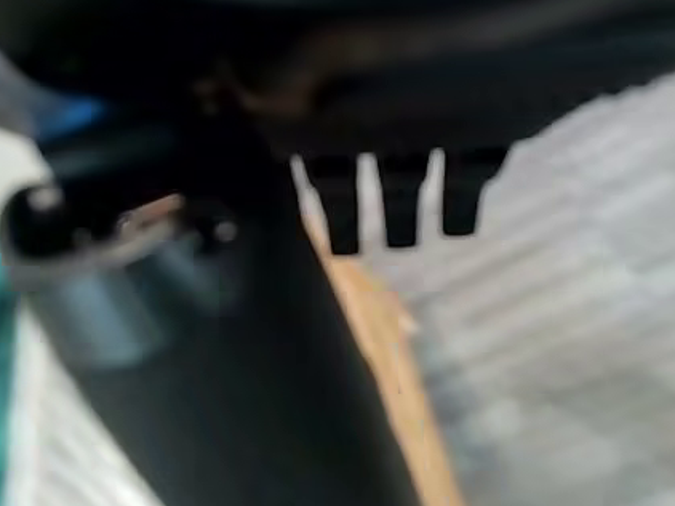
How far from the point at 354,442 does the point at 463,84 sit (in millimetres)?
51

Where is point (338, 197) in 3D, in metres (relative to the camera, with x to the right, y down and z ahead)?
(0.000, -0.013, 0.114)

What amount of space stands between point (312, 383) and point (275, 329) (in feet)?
0.033

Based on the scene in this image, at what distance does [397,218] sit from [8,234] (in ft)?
0.339

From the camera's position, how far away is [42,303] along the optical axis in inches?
2.06

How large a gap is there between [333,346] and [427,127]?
32 millimetres

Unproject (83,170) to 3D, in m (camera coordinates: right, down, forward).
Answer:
(-0.027, -0.009, 0.056)

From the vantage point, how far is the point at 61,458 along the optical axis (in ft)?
0.500

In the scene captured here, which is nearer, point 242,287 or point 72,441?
point 242,287

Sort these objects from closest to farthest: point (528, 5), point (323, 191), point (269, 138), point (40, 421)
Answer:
point (528, 5) → point (269, 138) → point (323, 191) → point (40, 421)

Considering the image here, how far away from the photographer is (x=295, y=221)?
0.065 meters

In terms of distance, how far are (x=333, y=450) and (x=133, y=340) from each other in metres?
0.031

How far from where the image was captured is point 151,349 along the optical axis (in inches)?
2.09

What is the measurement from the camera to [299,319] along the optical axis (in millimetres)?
62

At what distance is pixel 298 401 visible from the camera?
0.063 m

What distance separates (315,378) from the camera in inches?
2.54

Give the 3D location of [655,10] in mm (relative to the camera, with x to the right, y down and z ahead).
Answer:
(33, -25, 45)

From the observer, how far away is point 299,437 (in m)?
0.064

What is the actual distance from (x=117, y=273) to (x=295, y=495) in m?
0.038

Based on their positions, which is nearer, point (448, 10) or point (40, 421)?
point (448, 10)

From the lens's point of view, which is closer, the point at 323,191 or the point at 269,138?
the point at 269,138

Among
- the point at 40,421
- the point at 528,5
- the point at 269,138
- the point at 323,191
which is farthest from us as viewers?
the point at 40,421

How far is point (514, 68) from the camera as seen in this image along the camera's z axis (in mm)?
51
